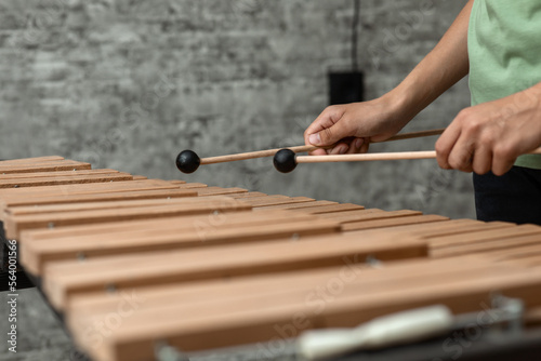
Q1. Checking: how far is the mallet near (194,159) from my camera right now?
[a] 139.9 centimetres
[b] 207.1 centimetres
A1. a

